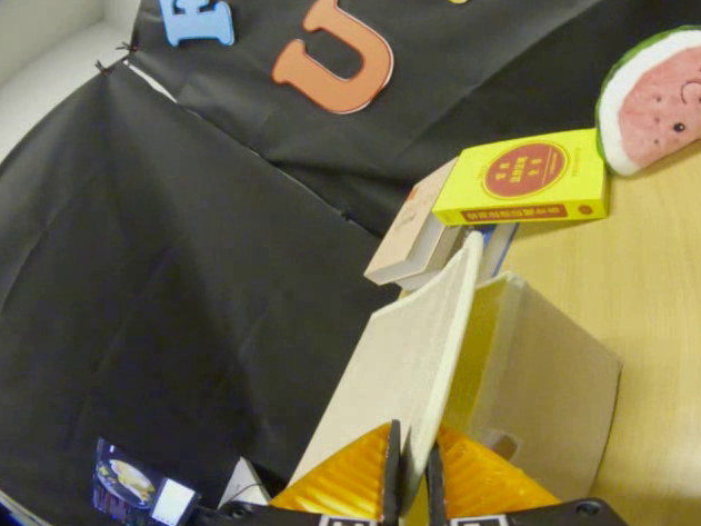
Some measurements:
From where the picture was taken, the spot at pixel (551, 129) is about 62.8 centimetres away.
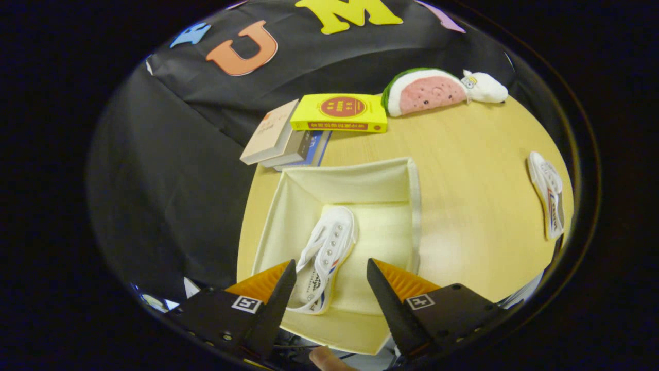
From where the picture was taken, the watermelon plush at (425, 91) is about 32.8 centimetres away.
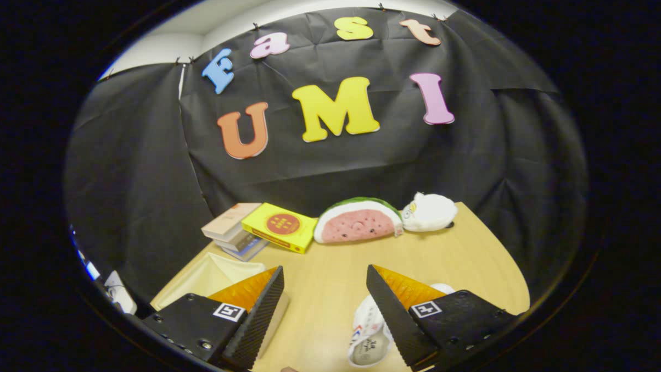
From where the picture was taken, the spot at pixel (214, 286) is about 32.5 centimetres away.
